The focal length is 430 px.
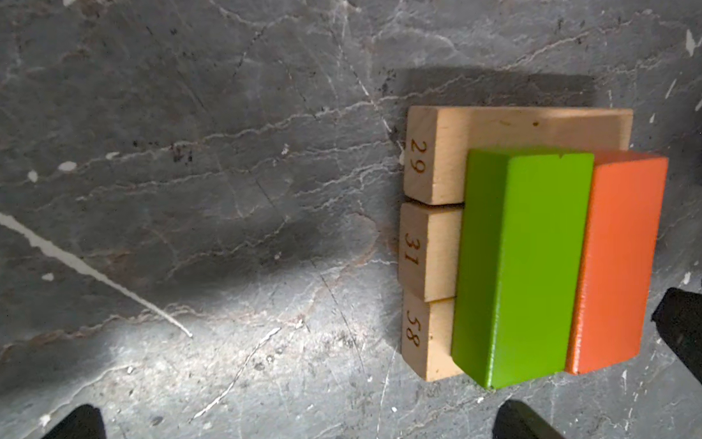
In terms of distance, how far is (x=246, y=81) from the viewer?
10.4 centimetres

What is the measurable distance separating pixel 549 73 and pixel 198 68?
0.112 metres

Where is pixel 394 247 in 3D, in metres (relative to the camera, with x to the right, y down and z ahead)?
(0.013, 0.007, 0.136)

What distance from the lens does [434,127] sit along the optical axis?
116 mm

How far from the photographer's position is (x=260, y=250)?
0.384 feet

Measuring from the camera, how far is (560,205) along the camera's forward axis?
12.0 centimetres

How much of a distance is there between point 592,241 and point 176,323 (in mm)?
116

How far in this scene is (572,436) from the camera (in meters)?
0.199

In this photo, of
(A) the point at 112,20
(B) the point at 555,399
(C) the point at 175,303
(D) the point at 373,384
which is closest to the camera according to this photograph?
(A) the point at 112,20

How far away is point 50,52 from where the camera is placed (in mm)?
84

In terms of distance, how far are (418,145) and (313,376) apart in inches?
2.84

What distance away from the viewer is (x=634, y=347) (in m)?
0.149

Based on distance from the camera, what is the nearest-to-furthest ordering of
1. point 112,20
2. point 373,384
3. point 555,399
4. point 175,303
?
1. point 112,20
2. point 175,303
3. point 373,384
4. point 555,399

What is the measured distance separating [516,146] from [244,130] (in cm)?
7.7

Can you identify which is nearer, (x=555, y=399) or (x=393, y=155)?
(x=393, y=155)

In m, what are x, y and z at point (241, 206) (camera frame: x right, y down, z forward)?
(-0.030, -0.004, 0.112)

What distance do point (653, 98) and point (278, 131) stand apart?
146mm

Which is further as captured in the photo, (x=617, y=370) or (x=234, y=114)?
(x=617, y=370)

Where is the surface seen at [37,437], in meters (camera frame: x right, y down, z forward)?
(-0.079, 0.051, 0.103)

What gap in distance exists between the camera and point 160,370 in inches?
4.44

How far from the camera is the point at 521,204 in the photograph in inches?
4.47

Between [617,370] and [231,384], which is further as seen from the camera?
[617,370]
